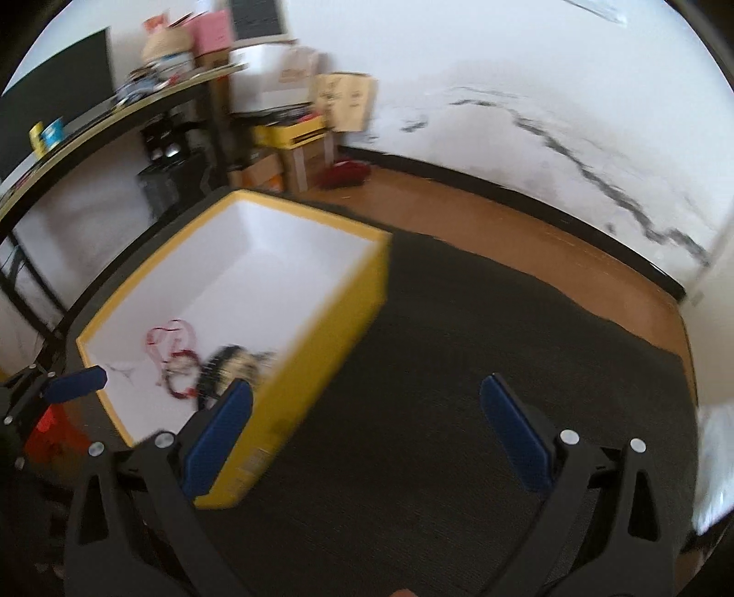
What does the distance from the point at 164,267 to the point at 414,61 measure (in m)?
1.45

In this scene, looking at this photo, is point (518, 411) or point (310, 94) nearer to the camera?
point (518, 411)

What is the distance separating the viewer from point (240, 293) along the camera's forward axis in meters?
0.36

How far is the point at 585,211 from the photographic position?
1094 mm

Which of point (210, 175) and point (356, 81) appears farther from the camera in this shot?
point (356, 81)

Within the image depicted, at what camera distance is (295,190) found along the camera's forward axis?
4.370ft

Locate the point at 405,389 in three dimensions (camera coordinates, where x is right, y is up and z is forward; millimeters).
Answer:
(40, -95, 288)

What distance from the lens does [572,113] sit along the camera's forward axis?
812 millimetres

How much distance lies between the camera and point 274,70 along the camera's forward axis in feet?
2.94

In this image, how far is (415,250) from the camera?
431mm

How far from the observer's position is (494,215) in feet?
4.21

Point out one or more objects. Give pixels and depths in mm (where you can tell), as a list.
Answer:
- dark patterned mat (481, 344): 323 mm
- bracelet (177, 363)
- cracked white wall (551, 137): 966 mm

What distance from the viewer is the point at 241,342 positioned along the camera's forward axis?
1.041ft

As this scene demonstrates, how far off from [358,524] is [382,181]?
5.047ft

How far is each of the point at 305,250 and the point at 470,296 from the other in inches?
9.16

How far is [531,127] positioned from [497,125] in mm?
174

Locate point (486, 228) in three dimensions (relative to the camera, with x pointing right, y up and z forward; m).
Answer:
(0.560, 0.343, 1.214)

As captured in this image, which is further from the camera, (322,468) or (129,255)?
(129,255)
